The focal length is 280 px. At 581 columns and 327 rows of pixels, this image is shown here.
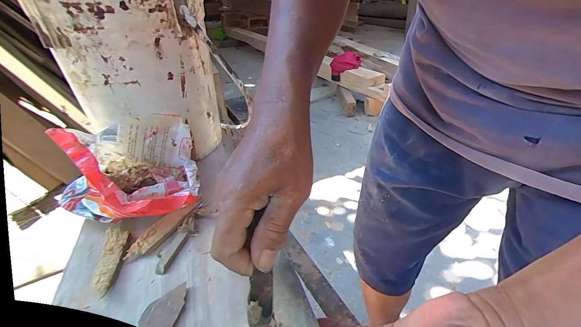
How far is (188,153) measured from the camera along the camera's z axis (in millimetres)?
372

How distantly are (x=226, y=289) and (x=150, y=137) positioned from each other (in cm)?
22.0

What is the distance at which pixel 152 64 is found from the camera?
317 mm

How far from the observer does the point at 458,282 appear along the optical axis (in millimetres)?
937

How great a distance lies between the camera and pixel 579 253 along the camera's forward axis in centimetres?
16.6

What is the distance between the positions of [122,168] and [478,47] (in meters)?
0.43

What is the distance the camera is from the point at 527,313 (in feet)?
0.52

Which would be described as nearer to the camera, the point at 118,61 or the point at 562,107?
the point at 562,107

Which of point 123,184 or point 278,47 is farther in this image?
point 123,184

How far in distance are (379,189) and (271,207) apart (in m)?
0.28

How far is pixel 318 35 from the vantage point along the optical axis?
10.82 inches

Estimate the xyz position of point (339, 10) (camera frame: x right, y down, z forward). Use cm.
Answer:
(5.3, -16.6, 30.0)

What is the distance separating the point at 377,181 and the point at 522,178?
189 mm

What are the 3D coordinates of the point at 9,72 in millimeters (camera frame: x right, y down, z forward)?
(-2013, -652, 1979)

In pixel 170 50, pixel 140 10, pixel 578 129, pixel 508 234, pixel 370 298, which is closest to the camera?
pixel 578 129

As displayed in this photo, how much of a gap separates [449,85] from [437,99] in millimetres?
23

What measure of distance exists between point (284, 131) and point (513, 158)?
0.24 metres

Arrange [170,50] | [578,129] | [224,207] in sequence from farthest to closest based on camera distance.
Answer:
[170,50] → [578,129] → [224,207]

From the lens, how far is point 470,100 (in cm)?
29.4

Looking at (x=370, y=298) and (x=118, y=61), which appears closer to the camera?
(x=118, y=61)

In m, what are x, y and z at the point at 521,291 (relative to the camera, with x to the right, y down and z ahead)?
(0.143, 0.079, 0.171)

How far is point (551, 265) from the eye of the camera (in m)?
0.17

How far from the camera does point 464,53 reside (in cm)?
26.9
